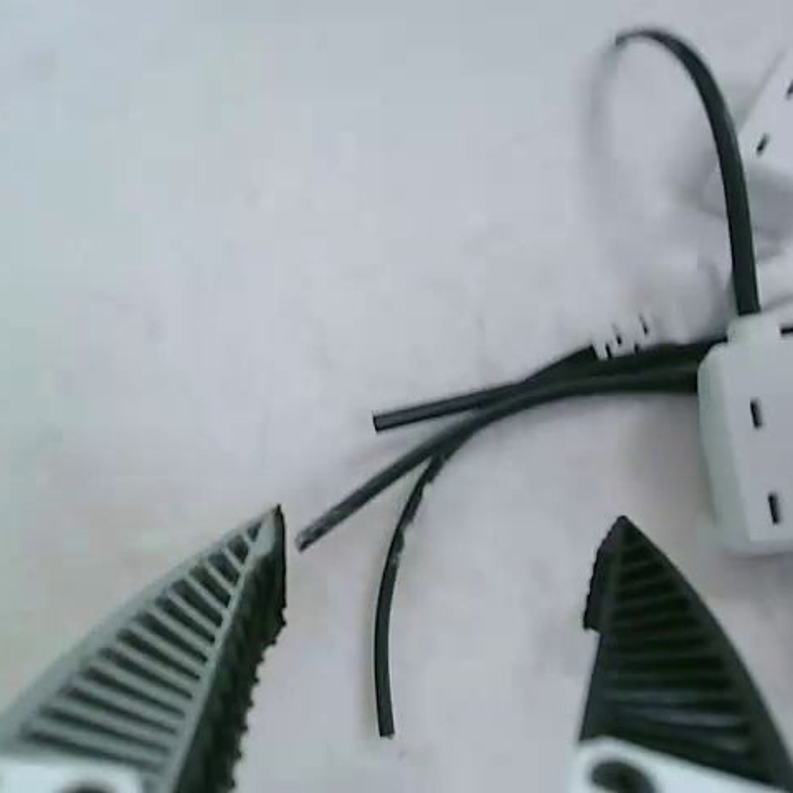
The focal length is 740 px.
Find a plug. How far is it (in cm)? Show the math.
Location: (777, 420)
Edge pixels: (771, 320), (784, 549)
Size in the image = sqrt((784 - 771)**2 + (549 - 320)**2) = 229 px
Actual size ~ 5.2 cm
Distance = focal length * actual size / size in the image = 740 * 5.2 / 229 = 16.8 cm
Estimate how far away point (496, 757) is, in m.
0.17
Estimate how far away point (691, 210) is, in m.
0.20
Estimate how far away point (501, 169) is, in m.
0.22
